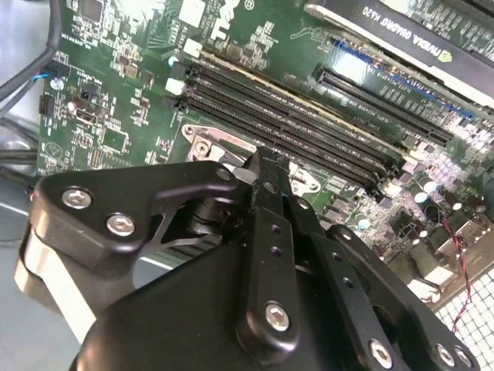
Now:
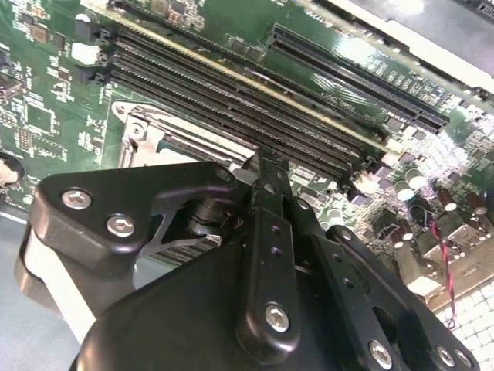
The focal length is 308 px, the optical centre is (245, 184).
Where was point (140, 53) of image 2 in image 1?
[212, 86]
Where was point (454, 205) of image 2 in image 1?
[460, 205]
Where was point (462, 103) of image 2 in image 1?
[461, 124]
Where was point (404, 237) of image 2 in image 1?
[421, 234]
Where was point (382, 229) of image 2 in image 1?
[401, 228]
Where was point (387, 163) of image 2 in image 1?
[407, 170]
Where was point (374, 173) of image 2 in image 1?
[398, 178]
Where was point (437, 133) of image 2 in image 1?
[444, 146]
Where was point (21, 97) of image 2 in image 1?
[102, 122]
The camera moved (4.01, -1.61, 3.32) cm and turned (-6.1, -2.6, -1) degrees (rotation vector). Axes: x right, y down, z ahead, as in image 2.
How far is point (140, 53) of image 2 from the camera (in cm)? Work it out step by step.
Same point in image 1: (212, 86)
Lens distortion: small
Without the rotation = (212, 86) rotated by (6.1, 2.6, 1) degrees = (227, 48)
Shift in x = 227 - 140 = 87 px
Pixels from centre = 227 - 245 = -18 px
Depth = (focal length * move right - pixels from centre * move ahead) / shift = (308 * 4.01 - (-18) * 3.32) / 87 = (1235.08 - (-59.76)) / 87 = 1294.84 / 87 = 14.9 cm
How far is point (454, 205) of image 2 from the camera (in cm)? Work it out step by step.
Same point in image 1: (460, 205)
Lens distortion: small
Without the rotation = (460, 205) rotated by (6.1, 2.6, 1) degrees = (481, 176)
Shift in y = 176 - 205 = -29 px
Pixels from centre = 176 - 184 = -8 px
Depth = (focal length * move down - pixels from centre * move ahead) / shift = (308 * (-1.61) - (-8) * 3.32) / (-29) = (-495.88 - (-26.56)) / (-29) = -469.32 / (-29) = 16.2 cm
